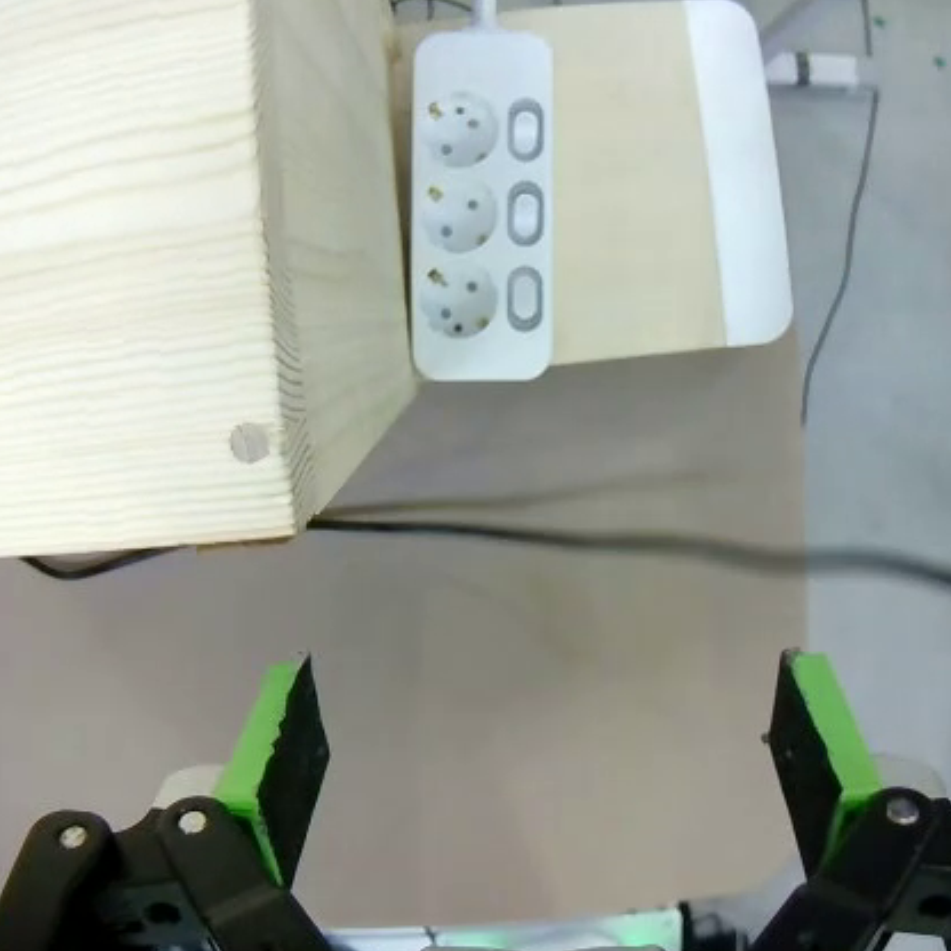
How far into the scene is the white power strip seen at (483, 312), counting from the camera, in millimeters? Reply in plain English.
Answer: The white power strip seen at (483, 312) appears at a camera distance of 395 mm.
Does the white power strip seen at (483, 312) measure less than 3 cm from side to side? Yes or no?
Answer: No
